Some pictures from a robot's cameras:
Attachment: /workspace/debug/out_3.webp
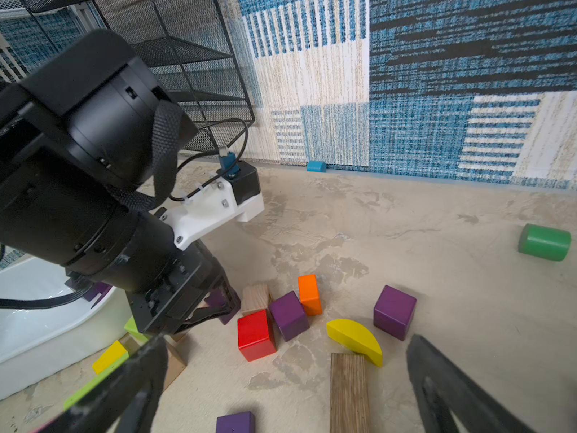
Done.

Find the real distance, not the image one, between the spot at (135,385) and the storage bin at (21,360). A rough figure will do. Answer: 292 millimeters
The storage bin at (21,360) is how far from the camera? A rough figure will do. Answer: 246 millimeters
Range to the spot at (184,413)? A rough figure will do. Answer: 227 millimeters
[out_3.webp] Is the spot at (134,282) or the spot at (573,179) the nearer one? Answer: the spot at (134,282)
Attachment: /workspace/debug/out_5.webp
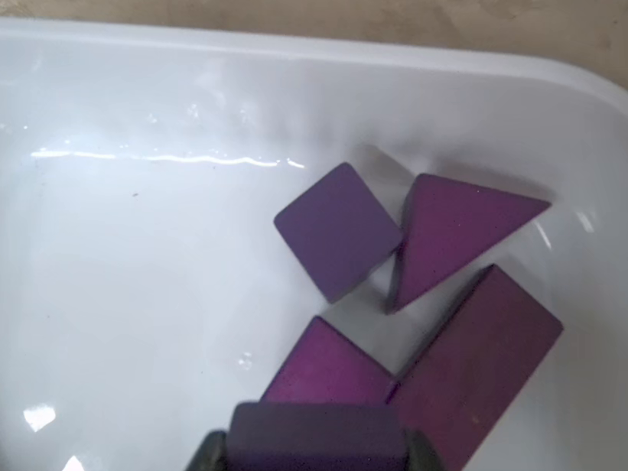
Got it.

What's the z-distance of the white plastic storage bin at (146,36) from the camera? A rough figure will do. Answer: 134 millimeters
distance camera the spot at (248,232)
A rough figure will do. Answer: 192 millimeters
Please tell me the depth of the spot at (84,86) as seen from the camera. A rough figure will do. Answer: 156 millimeters
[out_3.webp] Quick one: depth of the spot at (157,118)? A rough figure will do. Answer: 131 millimeters
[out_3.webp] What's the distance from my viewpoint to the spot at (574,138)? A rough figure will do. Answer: 308 millimeters
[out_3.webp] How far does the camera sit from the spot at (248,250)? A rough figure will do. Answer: 361 millimeters
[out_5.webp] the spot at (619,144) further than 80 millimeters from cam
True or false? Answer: true
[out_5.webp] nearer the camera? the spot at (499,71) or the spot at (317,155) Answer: the spot at (499,71)
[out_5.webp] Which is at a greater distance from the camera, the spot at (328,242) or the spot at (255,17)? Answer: the spot at (255,17)
